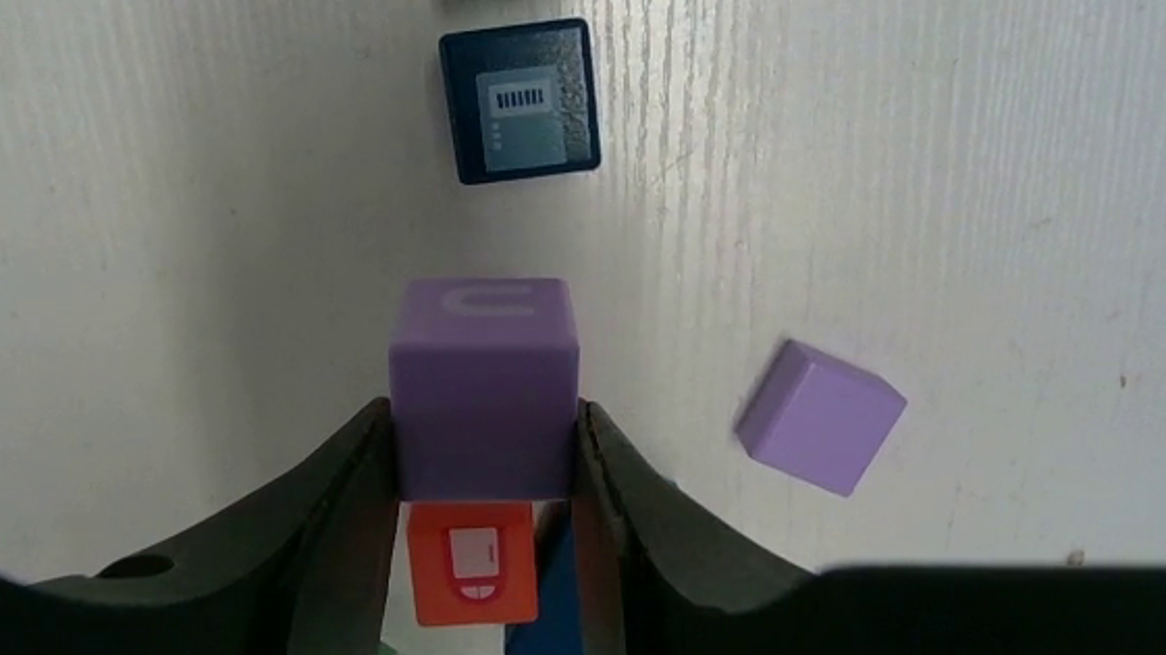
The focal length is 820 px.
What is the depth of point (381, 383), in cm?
21.1
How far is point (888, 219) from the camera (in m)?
0.200
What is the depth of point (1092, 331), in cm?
21.0
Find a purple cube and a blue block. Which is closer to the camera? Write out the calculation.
Purple cube: pixel (483, 356), depth ≈ 12.4 cm
Blue block: pixel (518, 82), depth ≈ 16.0 cm
Compare the depths: 12.4 < 16.0
Closer: purple cube
